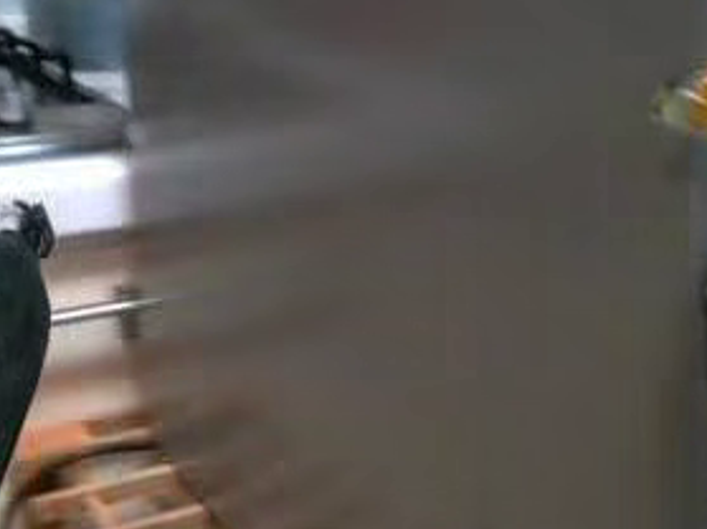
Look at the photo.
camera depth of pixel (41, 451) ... 63.0 centimetres
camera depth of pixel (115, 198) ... 61.3 centimetres
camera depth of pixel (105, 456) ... 63.6 centimetres
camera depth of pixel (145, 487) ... 60.9 centimetres
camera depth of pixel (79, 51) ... 86.3 centimetres
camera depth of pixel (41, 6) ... 86.9 centimetres
